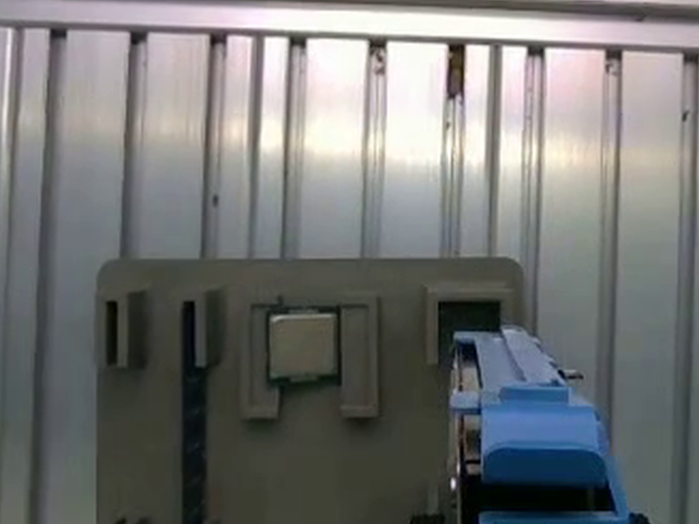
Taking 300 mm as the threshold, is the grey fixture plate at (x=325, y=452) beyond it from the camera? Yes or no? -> yes
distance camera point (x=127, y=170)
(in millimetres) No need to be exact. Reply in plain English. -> Roughly 443 mm from the viewpoint.
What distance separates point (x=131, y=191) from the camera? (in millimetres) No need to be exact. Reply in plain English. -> Looks like 442 mm.
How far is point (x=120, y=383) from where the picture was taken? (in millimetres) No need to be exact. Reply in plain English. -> Roughly 431 mm from the viewpoint.
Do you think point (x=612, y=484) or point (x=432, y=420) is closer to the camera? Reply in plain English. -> Point (x=612, y=484), it seems.
